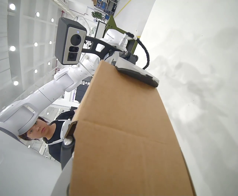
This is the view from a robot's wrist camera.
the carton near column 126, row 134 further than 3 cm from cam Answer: yep
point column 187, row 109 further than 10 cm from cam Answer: yep
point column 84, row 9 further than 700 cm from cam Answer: nope
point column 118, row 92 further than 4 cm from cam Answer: yep
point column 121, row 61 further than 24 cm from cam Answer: nope
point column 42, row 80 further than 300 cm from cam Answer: yep
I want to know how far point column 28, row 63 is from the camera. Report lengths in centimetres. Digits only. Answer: 359.2
